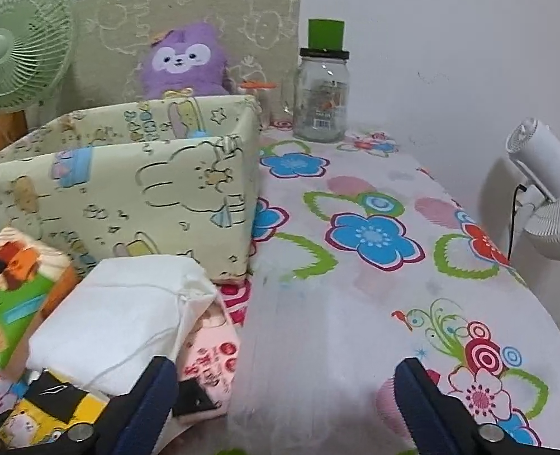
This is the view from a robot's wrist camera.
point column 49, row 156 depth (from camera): 165 millimeters
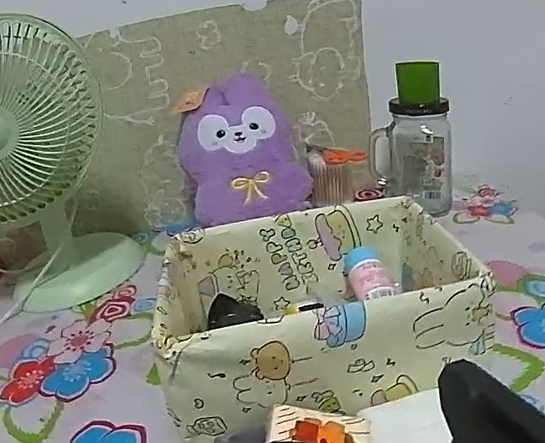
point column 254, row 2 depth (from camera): 636 millimeters
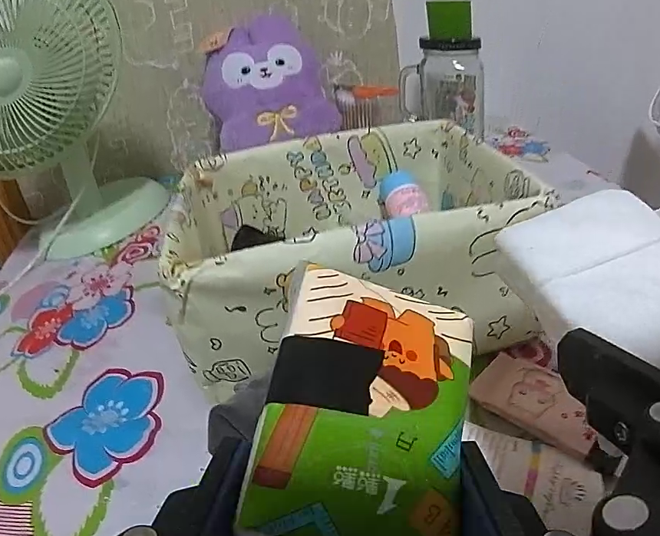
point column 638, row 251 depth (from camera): 127 millimeters
